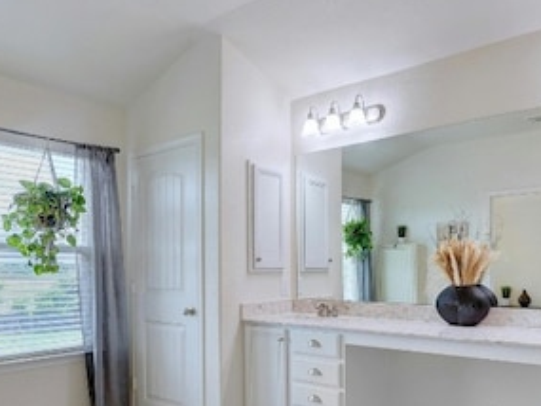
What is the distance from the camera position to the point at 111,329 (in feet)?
11.1

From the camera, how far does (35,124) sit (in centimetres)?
333

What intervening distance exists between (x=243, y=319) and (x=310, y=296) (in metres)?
0.61

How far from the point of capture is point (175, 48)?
3.42 metres

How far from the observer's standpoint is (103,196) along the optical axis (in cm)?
354

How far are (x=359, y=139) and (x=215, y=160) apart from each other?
979 mm

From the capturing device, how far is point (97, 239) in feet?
11.2

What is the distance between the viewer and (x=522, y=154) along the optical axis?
281cm

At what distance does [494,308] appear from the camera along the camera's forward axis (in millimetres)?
2745

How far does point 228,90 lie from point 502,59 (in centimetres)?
157

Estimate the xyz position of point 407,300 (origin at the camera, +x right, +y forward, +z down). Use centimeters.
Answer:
(85, 309, 63)

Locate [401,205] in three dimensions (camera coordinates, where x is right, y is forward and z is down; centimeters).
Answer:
(82, 320, 4)

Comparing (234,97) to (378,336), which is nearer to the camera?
(378,336)

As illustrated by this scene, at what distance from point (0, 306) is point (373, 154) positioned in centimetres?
261

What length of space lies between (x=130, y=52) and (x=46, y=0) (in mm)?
630

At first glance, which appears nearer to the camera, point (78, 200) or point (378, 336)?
point (378, 336)

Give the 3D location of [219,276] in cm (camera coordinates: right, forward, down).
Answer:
(-33, 308, 48)

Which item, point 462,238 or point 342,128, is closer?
point 462,238

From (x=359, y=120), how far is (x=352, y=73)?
0.31 metres

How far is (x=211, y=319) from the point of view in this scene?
3.09 meters

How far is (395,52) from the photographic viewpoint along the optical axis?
3.15 m
